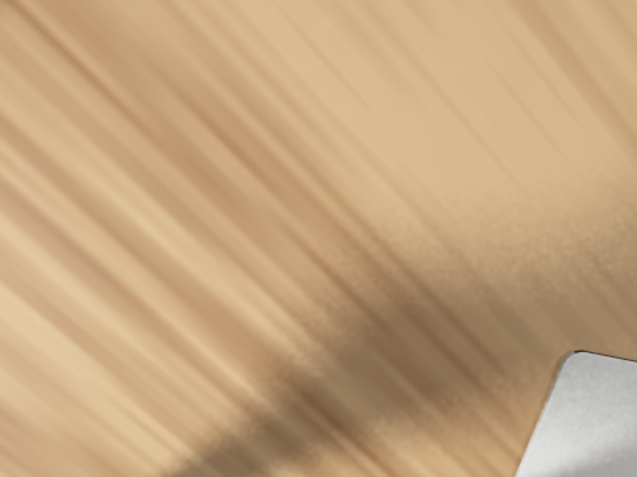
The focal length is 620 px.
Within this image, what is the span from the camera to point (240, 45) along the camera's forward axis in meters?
0.101

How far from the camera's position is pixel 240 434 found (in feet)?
0.400

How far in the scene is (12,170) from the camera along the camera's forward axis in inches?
4.08

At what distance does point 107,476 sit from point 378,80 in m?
0.094

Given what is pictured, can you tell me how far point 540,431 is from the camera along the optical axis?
0.413 ft

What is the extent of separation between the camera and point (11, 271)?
0.109 meters

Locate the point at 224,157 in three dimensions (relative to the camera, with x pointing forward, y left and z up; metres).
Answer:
(0.106, 0.016, 0.014)

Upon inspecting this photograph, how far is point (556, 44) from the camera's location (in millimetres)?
105

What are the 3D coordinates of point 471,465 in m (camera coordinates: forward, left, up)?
(0.128, -0.032, -0.047)

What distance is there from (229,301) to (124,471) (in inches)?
1.72

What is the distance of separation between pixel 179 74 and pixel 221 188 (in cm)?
2.0

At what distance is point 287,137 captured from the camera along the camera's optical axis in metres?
0.106

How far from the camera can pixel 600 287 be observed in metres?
0.118

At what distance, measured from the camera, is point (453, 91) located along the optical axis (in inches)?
4.16

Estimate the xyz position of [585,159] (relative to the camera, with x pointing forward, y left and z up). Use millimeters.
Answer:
(111, -46, 14)
